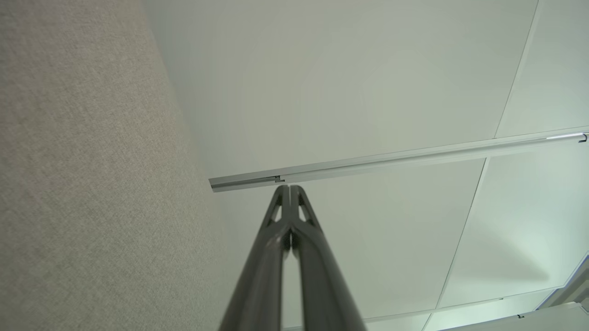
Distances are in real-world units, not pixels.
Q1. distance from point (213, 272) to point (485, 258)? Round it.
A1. 1.35 metres

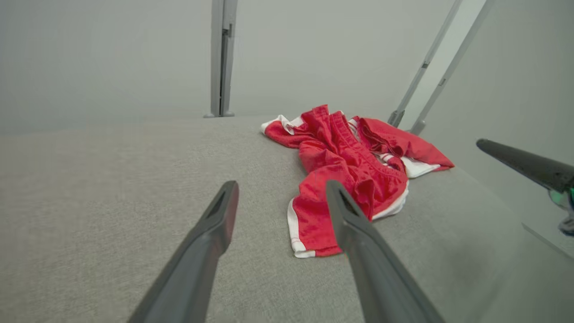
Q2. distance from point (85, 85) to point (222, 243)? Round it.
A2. 0.68 metres

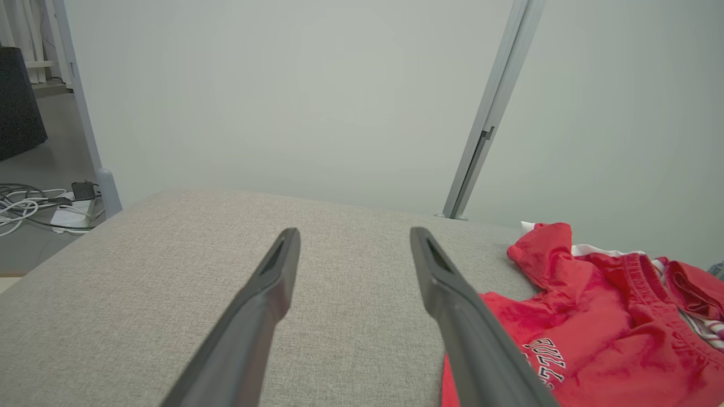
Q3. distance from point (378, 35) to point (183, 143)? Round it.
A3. 0.56 metres

